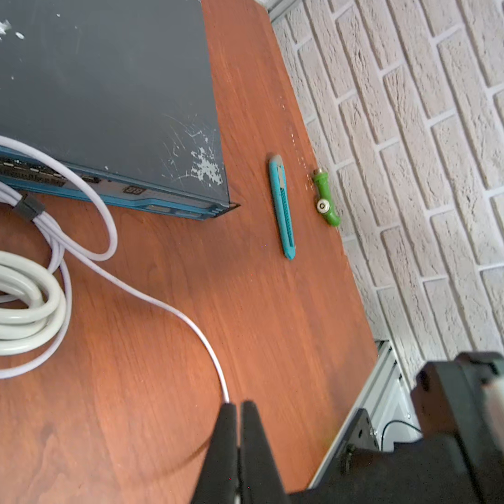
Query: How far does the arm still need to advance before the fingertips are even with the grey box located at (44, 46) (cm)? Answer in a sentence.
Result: The along-axis distance from the fingertips to the grey box located at (44, 46) works out to 17 centimetres.
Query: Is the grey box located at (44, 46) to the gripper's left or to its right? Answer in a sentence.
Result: Compared with the jaws, the grey box located at (44, 46) is off to the left.
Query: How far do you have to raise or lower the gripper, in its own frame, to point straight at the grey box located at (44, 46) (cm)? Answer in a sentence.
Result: For the arm to point straight at the grey box located at (44, 46), its up/down shift in the gripper frame is 10 centimetres up.
